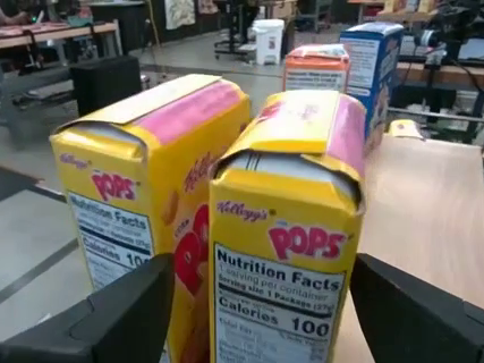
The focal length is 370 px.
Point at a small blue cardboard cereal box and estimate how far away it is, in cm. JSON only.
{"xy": [371, 40], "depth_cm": 32.4}
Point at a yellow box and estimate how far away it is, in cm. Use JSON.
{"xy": [288, 203], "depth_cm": 8.3}
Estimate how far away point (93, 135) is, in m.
0.110
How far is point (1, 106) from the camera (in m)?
2.894
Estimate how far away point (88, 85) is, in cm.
305.6
